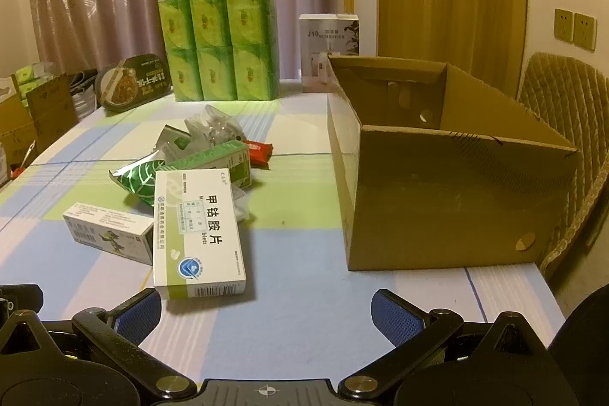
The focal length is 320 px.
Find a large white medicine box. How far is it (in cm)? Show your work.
Position in the image: (199, 233)
Opposite edges: (154, 236), (237, 229)
Size in pixels = √((237 - 154)² + (236 - 229)²) = 83 px
True size ≈ 6.9 cm
Distance = focal length · true size / size in pixels = 320 · 6.9 / 83 = 26.6 cm
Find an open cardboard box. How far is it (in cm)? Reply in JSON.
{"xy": [443, 184], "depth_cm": 20.5}
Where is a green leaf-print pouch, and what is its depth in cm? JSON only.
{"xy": [141, 177], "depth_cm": 37.0}
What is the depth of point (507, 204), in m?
0.206
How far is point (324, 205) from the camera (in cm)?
35.4
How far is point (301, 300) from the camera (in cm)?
24.8
